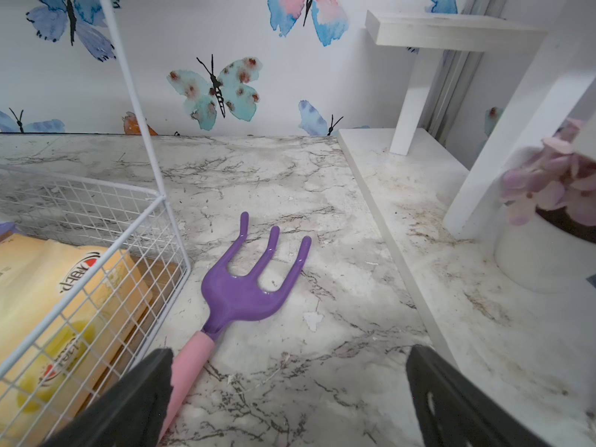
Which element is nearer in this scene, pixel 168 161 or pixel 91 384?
pixel 91 384

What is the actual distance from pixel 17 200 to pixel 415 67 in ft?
1.580

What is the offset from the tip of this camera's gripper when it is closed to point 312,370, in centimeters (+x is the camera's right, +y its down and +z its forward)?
(1.4, 4.4, 7.8)

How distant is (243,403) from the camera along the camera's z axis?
15.6cm

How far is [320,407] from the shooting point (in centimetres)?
15.8

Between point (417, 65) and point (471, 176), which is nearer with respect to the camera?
point (471, 176)

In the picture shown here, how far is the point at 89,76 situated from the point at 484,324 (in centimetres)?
57.9

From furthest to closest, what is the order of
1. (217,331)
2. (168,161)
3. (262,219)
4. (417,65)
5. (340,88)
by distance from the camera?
(340,88) > (168,161) > (417,65) > (262,219) > (217,331)

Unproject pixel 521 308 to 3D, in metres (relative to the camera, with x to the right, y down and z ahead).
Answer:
(0.175, 0.062, 0.207)

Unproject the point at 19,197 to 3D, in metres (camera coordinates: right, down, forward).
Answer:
(-0.323, -0.028, 0.271)

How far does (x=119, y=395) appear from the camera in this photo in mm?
65

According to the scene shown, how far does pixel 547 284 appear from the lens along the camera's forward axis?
0.714 ft

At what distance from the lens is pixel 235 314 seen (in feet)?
0.622

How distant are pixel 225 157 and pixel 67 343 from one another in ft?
0.966

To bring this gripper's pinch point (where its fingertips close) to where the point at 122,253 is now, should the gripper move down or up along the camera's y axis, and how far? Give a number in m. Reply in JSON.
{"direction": "up", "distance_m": 0.034}

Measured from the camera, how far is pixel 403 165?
1.147 ft

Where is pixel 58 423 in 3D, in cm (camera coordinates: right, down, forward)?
(-10.9, 8.5, 10.8)

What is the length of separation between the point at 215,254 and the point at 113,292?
0.355 feet

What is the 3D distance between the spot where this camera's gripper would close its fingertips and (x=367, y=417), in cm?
9.9

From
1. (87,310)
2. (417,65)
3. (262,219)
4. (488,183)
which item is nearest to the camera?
(87,310)

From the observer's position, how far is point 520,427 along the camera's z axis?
0.064m

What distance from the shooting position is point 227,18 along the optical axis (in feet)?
1.154

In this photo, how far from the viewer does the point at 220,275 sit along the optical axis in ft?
0.687

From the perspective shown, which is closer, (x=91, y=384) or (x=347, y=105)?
(x=91, y=384)

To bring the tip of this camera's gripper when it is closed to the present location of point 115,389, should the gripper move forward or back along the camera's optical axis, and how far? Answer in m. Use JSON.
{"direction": "back", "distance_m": 0.029}

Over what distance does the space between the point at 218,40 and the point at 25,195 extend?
12.39 inches

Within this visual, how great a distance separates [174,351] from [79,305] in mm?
72
